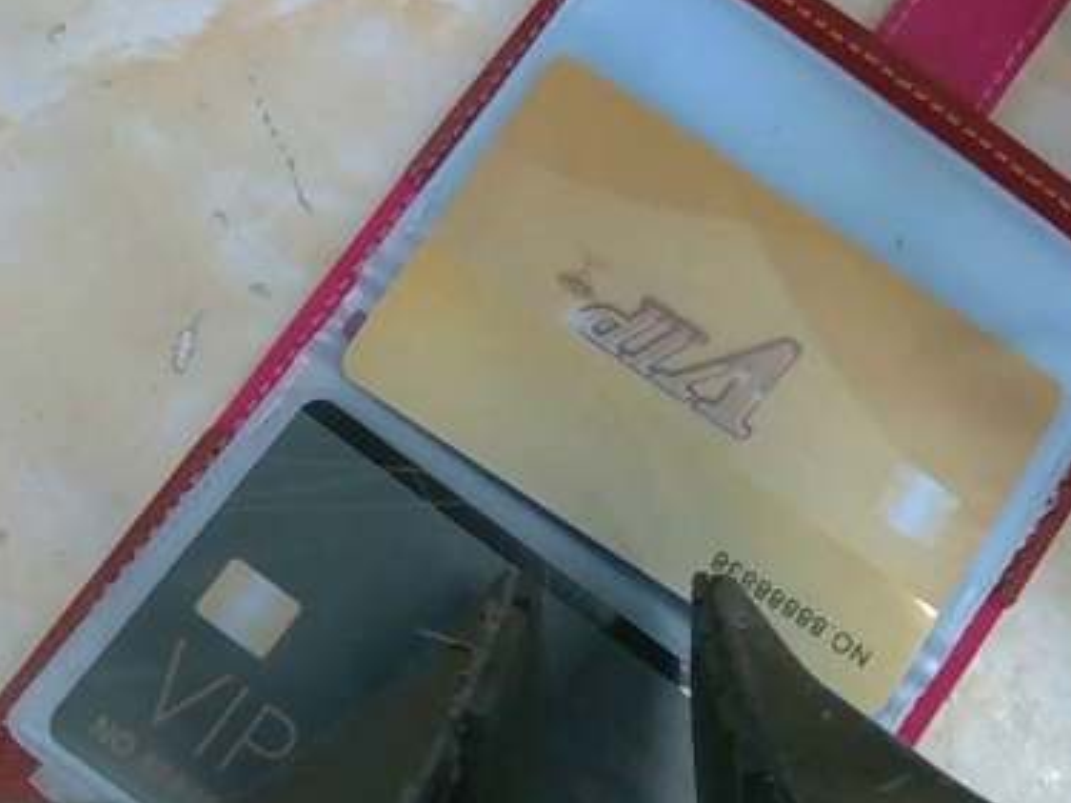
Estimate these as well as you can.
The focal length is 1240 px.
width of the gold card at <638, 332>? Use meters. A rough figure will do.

0.05

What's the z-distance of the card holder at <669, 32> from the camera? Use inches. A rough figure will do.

7

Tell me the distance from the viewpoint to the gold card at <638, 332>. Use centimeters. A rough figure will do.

16

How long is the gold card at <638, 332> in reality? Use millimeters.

84

